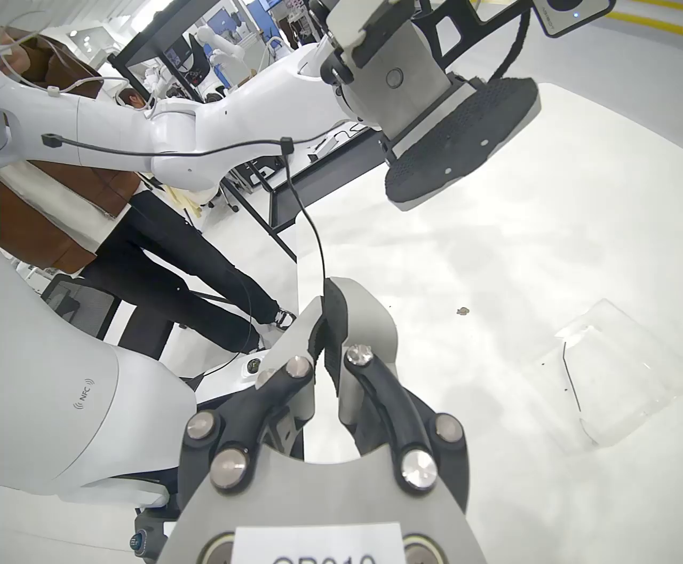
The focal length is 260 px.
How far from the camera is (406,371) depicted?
1.024 feet

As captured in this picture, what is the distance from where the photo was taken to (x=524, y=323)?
0.28 m

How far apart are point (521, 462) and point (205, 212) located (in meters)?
3.04

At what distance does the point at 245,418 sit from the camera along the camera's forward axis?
67 mm

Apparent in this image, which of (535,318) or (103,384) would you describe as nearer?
(535,318)

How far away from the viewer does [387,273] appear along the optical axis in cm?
40.6

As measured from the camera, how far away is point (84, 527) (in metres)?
1.02

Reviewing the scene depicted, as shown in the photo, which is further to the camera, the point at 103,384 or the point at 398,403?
the point at 103,384

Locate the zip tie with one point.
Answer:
(309, 220)

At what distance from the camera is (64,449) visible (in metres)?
0.27

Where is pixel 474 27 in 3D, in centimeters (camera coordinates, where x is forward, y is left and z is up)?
(15.7, -9.3, 16.7)

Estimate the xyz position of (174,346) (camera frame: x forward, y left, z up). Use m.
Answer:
(1.615, 1.011, -0.432)

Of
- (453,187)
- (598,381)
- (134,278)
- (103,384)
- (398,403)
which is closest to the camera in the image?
(398,403)

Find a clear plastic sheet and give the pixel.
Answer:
(609, 368)

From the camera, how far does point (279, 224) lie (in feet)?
3.47

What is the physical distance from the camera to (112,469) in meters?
0.31

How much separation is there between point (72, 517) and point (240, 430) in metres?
1.95

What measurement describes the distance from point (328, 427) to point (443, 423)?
0.948 feet

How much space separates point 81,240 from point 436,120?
0.88 m
